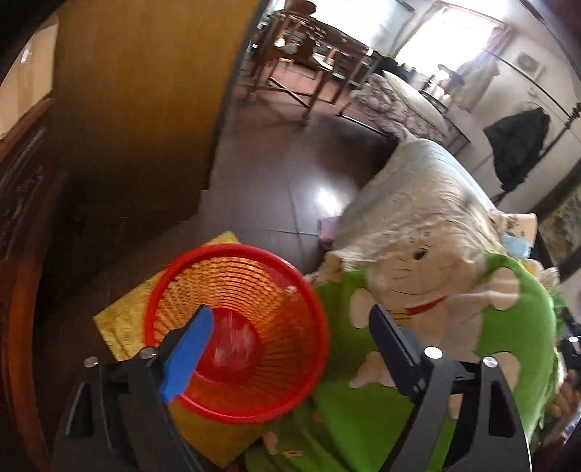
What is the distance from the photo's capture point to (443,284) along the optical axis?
196 millimetres

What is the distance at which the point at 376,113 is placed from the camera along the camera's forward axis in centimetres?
128.9

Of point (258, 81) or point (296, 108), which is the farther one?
point (296, 108)

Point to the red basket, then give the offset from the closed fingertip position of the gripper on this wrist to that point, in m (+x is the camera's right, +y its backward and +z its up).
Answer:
[236, 326], offset (-0.090, -0.213, -0.095)

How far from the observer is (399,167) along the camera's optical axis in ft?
1.857

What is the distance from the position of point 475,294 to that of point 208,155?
587 mm

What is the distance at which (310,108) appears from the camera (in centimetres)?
127.3

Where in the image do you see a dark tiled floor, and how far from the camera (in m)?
(276,174), 0.924 m

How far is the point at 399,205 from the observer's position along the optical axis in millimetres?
393

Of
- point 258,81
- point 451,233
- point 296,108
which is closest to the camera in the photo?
point 451,233

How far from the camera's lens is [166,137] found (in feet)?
1.373

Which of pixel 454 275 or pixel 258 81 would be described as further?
pixel 258 81

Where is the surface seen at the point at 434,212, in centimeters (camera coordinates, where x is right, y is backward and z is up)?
(20.0, -26.4, 4.9)

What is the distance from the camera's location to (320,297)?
1.179ft

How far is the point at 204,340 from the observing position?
0.094 metres

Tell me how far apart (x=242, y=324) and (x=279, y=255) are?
388 mm

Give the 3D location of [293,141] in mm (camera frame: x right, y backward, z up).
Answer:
(12, -1134, 581)

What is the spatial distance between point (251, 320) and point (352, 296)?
0.564 ft

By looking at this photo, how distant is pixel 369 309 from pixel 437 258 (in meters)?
0.106

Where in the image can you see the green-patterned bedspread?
(363, 410)
